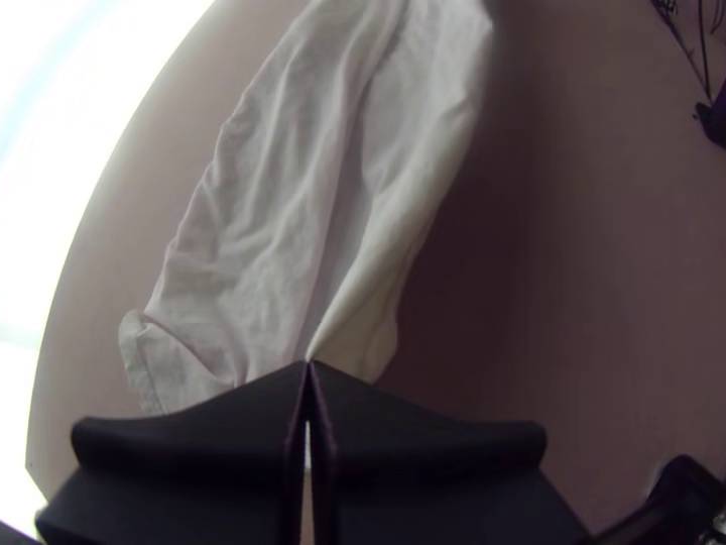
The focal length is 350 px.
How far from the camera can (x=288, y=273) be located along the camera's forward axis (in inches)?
9.22

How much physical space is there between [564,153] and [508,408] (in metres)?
0.179

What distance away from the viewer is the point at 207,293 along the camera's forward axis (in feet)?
0.808

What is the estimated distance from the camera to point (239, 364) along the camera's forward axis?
0.222 metres

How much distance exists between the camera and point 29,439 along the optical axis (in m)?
0.275

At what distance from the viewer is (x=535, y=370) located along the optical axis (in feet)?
0.598

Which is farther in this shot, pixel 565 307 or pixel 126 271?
pixel 126 271

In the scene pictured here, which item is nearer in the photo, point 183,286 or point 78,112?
point 183,286

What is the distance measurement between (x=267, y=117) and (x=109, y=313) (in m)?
0.254

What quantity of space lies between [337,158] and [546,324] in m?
0.183

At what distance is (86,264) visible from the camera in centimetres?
32.6

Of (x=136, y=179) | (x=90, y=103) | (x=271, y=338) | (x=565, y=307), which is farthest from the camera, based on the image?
(x=90, y=103)

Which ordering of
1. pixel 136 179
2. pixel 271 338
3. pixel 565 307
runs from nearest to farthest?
pixel 565 307
pixel 271 338
pixel 136 179

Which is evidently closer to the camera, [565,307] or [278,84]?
[565,307]

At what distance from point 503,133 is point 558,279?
0.114 m

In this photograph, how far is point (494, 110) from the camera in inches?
9.50

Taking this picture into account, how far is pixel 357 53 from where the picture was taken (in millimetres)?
267

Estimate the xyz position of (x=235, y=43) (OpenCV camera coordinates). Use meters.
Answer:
(-0.161, -0.317, 0.379)

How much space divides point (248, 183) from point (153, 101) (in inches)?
11.65

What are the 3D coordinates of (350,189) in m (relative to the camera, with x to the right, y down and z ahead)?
(-0.008, -0.060, 0.247)

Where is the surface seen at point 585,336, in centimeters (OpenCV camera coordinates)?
(13.8, 3.7, 17.9)

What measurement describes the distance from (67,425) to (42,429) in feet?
0.272

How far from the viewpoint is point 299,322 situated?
224mm
